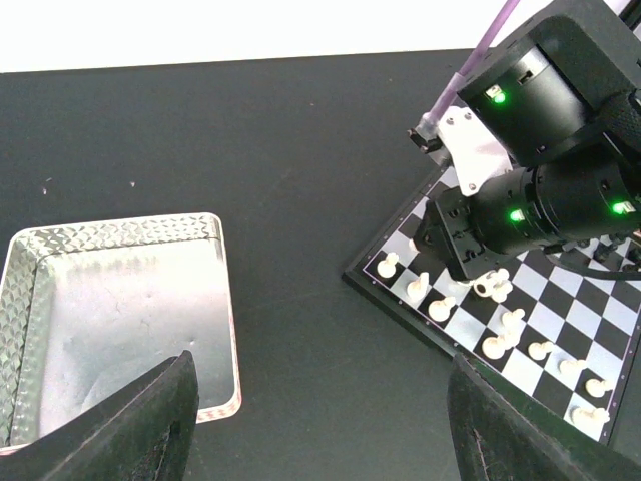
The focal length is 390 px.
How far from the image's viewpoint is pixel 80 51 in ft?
1.703

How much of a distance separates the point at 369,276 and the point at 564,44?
25.6 centimetres

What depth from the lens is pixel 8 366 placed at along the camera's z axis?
0.987 ft

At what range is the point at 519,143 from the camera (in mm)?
205

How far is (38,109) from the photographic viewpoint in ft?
1.506

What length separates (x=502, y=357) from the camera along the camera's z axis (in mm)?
364

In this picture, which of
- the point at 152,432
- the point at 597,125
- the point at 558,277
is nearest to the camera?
the point at 152,432

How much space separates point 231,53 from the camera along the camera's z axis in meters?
0.580

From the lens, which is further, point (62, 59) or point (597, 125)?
point (62, 59)

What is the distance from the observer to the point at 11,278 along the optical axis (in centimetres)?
32.1

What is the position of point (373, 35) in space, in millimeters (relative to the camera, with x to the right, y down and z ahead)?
(80, -329, 619)

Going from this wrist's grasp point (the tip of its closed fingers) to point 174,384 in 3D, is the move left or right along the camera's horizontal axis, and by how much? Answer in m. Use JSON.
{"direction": "left", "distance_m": 0.031}

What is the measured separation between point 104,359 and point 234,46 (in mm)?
460

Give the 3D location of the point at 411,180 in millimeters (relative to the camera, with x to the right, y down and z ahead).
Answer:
(108, -75, 480)

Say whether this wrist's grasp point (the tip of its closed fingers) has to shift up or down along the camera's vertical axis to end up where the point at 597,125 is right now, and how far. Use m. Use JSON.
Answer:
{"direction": "up", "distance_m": 0.088}

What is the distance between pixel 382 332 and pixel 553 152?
23.0 cm

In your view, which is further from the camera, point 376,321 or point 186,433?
point 376,321

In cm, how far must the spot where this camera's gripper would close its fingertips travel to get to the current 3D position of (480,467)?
3.8

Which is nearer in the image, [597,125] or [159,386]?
[159,386]

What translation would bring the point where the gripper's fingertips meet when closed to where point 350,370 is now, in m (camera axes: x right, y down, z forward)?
(0.024, 0.082, 0.258)

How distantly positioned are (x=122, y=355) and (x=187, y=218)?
13.0 cm

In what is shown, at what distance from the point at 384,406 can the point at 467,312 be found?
122 millimetres

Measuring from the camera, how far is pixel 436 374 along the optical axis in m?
0.363

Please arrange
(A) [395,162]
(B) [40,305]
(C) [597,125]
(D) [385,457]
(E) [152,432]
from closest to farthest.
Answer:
(E) [152,432] → (C) [597,125] → (D) [385,457] → (B) [40,305] → (A) [395,162]

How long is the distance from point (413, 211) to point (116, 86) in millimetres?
402

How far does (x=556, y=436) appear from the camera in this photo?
57 millimetres

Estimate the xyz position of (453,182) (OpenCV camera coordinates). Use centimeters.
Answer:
(15.6, -7.1, 46.7)
